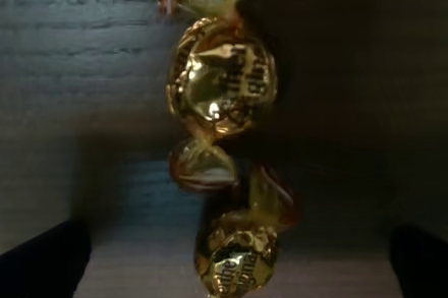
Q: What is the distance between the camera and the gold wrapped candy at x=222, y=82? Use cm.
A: approx. 6.5 cm
